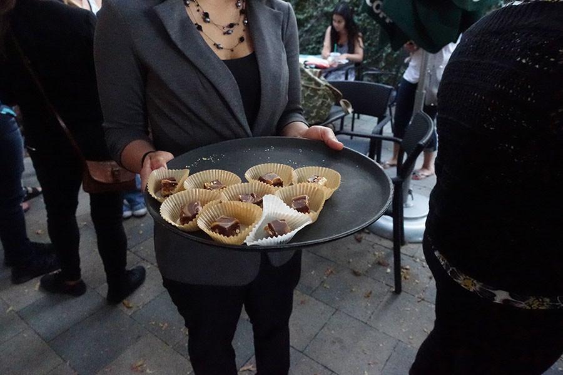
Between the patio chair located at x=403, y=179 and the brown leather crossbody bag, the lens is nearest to the brown leather crossbody bag.
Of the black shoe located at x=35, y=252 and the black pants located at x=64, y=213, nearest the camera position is the black pants.
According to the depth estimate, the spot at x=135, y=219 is 2.81 m from the camera.
